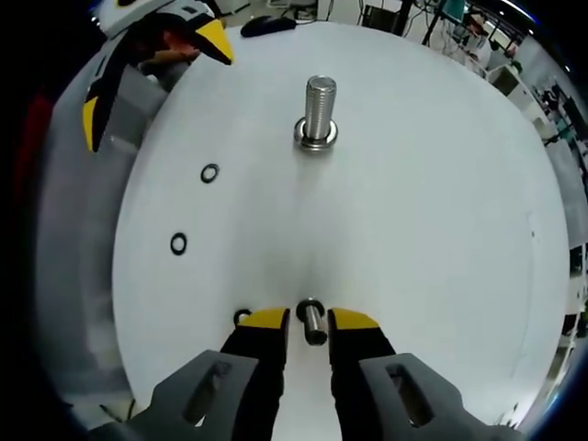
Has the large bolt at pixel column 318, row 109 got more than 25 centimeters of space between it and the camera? nope
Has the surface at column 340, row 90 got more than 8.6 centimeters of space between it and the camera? yep
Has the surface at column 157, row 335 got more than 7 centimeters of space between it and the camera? yep
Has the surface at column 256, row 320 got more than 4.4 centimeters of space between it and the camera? yep
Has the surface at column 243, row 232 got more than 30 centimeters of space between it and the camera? nope
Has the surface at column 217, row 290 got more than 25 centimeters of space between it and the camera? nope
